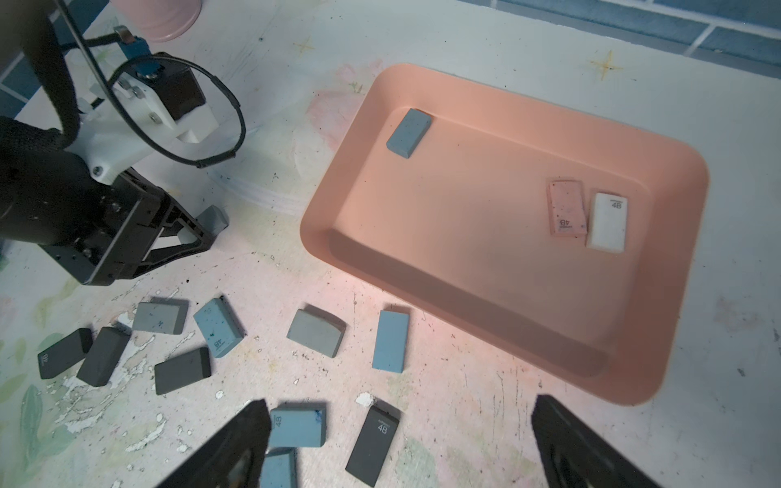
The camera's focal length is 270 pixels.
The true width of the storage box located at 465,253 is 7.7 inches.
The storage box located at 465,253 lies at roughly 9.7 inches from the camera.
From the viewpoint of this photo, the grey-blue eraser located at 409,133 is 10.8 inches away.
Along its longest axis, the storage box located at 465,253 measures 11.2 inches.
